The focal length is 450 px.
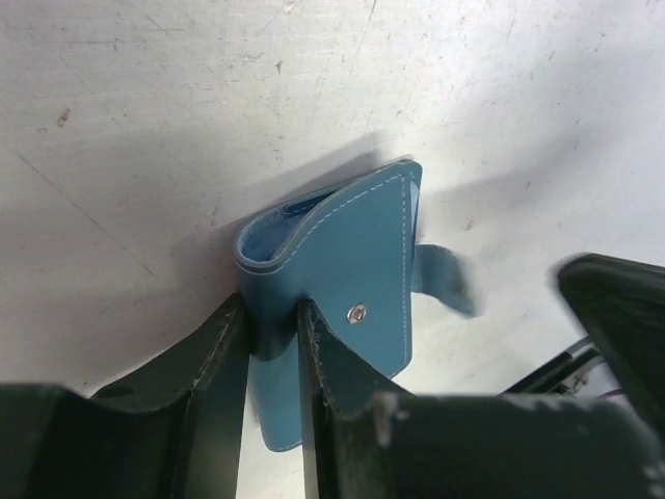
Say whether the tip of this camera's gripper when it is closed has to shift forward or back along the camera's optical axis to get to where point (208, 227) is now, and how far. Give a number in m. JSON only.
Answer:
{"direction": "back", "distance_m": 0.020}

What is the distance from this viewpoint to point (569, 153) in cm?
25.0

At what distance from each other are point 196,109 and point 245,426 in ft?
0.446

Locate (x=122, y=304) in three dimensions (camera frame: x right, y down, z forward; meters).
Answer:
(-0.060, 0.015, 0.121)

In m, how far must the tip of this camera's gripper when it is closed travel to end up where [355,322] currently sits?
0.035

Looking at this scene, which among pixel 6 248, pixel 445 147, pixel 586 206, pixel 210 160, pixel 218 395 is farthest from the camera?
pixel 586 206

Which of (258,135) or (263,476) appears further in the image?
(263,476)

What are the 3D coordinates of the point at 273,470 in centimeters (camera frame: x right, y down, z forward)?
(-3.0, 11.1, 22.2)

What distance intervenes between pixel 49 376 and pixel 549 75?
220mm

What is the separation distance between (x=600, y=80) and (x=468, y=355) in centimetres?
17.3

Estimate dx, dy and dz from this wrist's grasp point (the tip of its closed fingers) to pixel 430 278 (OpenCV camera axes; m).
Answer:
(0.059, -0.007, 0.035)

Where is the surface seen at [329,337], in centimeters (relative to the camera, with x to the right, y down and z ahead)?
(-0.1, 2.0, 10.4)

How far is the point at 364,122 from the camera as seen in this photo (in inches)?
5.77

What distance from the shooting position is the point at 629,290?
0.434 feet

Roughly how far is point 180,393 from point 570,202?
0.275 meters

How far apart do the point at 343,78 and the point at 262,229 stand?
5.0 centimetres

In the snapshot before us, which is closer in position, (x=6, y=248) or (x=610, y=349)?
(x=6, y=248)

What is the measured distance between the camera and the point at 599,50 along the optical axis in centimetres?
21.7

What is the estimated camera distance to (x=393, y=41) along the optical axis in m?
0.138

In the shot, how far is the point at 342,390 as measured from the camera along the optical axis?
75 mm

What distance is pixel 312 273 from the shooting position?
0.137 meters

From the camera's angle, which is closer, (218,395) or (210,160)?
(218,395)

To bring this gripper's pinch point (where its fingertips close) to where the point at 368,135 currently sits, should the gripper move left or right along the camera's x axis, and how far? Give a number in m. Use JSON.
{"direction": "right", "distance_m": 0.032}

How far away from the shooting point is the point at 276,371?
0.149 meters

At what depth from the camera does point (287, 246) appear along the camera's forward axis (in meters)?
0.123

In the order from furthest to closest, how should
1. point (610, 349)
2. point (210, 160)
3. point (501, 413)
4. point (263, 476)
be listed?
point (263, 476) > point (610, 349) > point (210, 160) > point (501, 413)

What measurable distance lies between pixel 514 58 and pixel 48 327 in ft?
0.609
